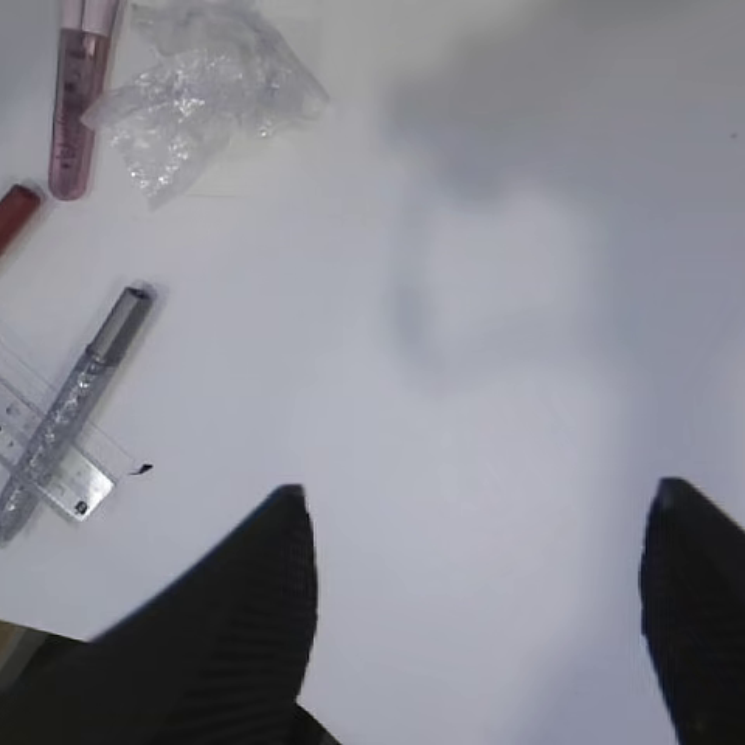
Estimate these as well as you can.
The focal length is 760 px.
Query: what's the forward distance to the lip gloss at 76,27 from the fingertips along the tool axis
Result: 9.5in
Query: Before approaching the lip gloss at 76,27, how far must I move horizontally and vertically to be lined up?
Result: 6.2in left; 2.4in up
